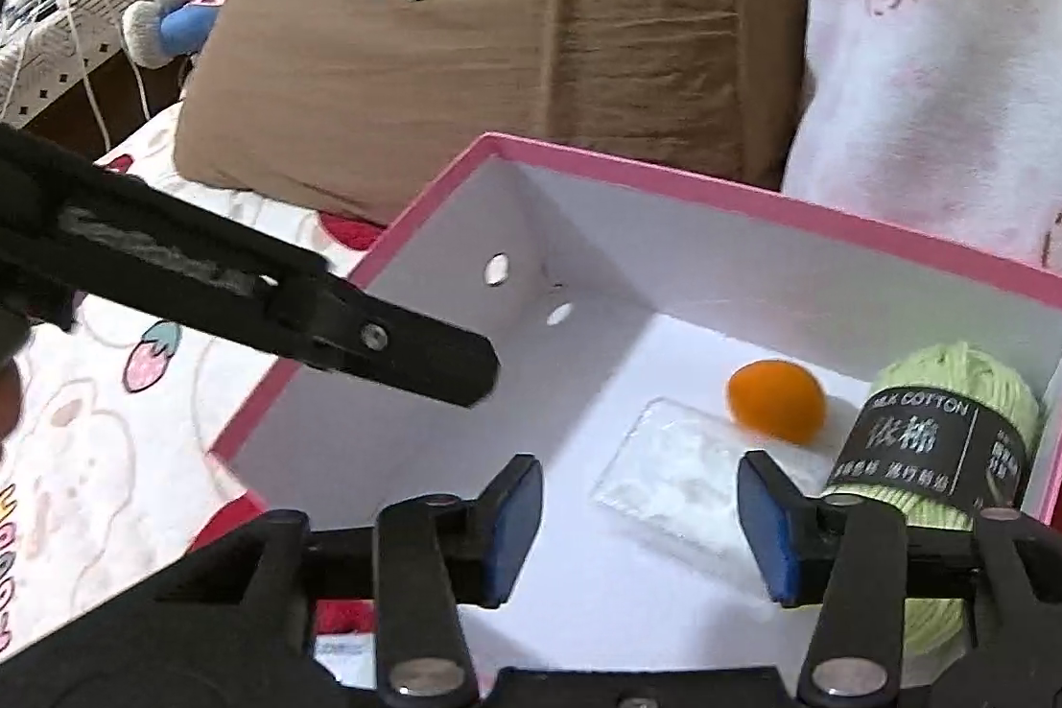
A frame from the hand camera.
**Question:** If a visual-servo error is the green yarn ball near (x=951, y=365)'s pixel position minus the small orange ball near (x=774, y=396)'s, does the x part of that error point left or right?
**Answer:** right

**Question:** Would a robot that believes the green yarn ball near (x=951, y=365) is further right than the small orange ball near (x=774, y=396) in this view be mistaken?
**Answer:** no

